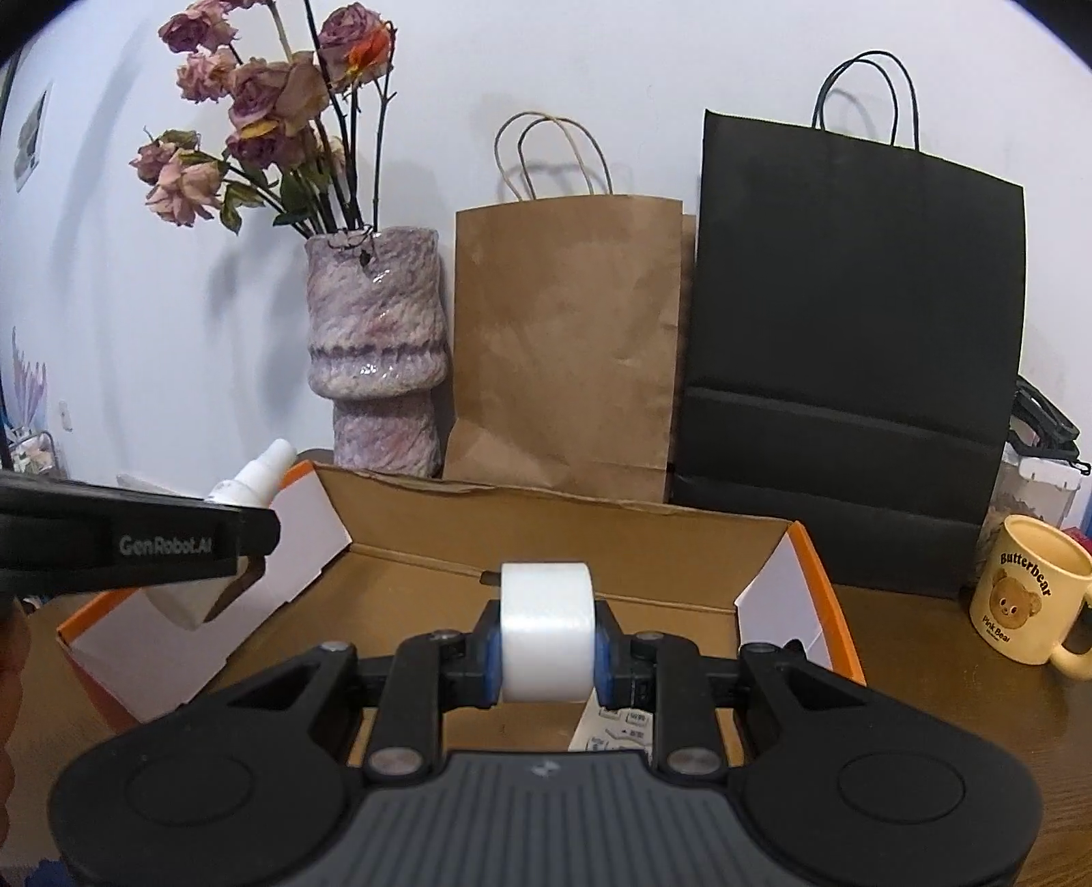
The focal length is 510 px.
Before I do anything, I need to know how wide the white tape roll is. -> Approximately 0.022 meters
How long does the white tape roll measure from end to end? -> Approximately 0.036 meters
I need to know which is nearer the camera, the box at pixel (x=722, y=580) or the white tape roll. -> The white tape roll
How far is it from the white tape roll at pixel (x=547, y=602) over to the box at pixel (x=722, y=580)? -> Approximately 0.202 meters
